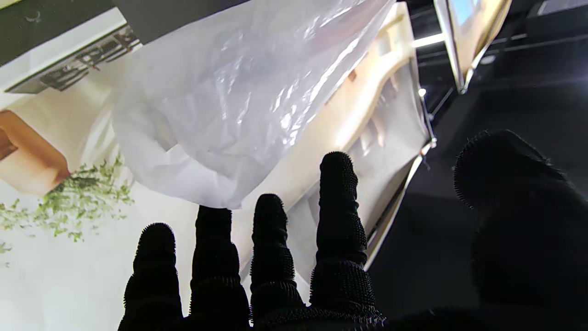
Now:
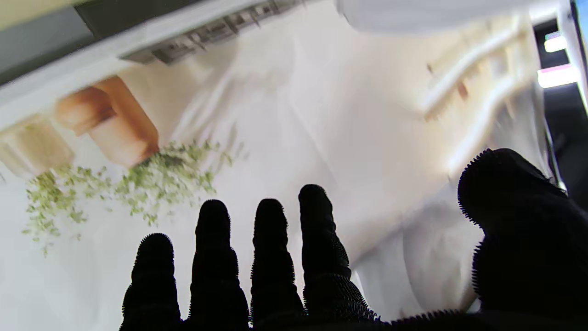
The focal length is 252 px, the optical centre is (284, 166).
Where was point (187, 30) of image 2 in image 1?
[73, 52]
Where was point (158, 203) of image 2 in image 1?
[80, 221]
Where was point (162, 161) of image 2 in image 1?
[76, 183]
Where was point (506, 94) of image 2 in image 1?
[388, 71]
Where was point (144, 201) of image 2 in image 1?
[65, 222]
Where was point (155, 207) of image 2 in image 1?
[77, 225]
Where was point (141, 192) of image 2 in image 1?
[61, 215]
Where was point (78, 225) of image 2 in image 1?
[3, 254]
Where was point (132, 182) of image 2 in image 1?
[50, 207]
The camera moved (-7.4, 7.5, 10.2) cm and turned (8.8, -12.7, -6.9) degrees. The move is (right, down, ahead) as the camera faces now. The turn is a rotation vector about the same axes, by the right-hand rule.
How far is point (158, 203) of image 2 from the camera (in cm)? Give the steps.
Same point in image 1: (80, 221)
Lens distortion: small
Without the rotation = (80, 221) rotated by (-8.8, 12.7, 6.9) degrees = (148, 233)
Shift in y = 233 - 203 = 30 px
Pixels from centre = 233 - 166 = 67 px
Depth = (focal length · move down - pixels from centre · move ahead) / shift = (252 · 7.5 - 67 · 10.2) / 30 = (1890 - 683.4) / 30 = 1206.6 / 30 = 40.2 cm
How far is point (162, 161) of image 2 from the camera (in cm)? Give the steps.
Same point in image 1: (76, 183)
Lens distortion: small
Without the rotation = (76, 183) rotated by (-8.8, 12.7, 6.9) degrees = (152, 198)
Shift in y = 198 - 161 = 37 px
Pixels from centre = 198 - 166 = 32 px
Depth = (focal length · move down - pixels from centre · move ahead) / shift = (252 · 7.5 - 32 · 10.2) / 37 = (1890 - 326.4) / 37 = 1563.6 / 37 = 42.3 cm
